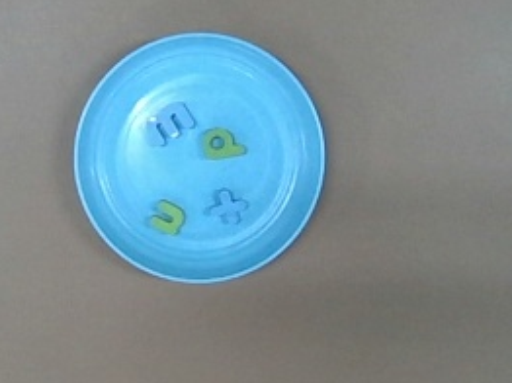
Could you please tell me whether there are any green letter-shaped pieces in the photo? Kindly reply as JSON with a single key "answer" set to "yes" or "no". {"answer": "yes"}
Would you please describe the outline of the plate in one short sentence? The plate is round.
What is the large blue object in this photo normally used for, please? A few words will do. serving or holding food
Determine whether the blue plate at pixel 204,159 is narrower than 9 cm. Return a boolean. false
